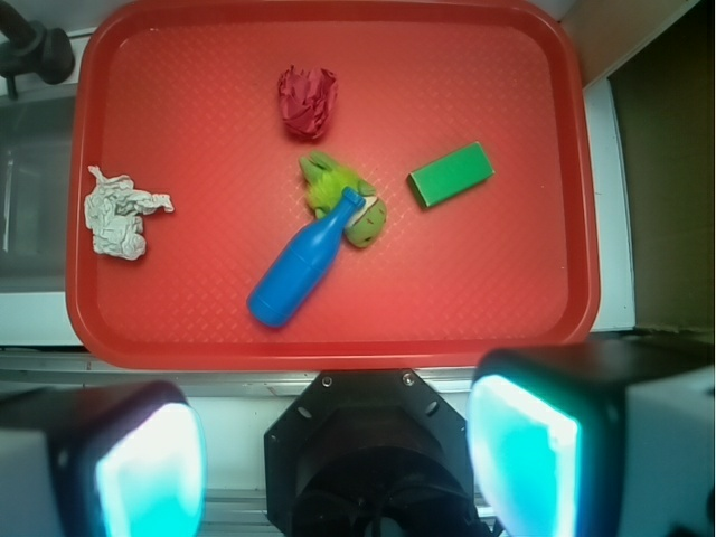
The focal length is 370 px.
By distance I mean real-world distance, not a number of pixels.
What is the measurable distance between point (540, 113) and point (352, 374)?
0.261 meters

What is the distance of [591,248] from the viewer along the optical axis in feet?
0.906

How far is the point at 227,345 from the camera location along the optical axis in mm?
276

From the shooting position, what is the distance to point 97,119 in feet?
0.911

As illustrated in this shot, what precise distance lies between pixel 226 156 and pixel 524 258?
0.812 feet

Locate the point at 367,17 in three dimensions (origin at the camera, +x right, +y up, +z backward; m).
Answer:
(0.023, 0.212, -0.294)

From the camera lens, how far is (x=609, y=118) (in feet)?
0.980

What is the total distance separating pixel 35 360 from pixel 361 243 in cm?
27.3

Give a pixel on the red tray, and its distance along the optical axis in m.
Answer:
[101,324], 0.270 m

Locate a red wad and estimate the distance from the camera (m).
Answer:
[307, 101], 0.253 m

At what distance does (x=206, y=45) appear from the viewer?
290 millimetres

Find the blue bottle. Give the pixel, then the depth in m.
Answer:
[300, 270], 0.247 m

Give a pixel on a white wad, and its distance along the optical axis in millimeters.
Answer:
[116, 214], 265 millimeters

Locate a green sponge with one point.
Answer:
(450, 175)

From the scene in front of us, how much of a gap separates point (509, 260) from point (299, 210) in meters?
0.169

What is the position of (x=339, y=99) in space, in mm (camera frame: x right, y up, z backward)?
(0, 139, -291)

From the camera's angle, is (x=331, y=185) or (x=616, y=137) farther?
(x=616, y=137)

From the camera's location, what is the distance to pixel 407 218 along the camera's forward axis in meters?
0.287

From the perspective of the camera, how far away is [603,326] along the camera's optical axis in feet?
0.944

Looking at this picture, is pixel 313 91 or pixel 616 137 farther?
pixel 616 137

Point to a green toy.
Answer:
[341,195]

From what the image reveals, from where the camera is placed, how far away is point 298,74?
9.81 inches
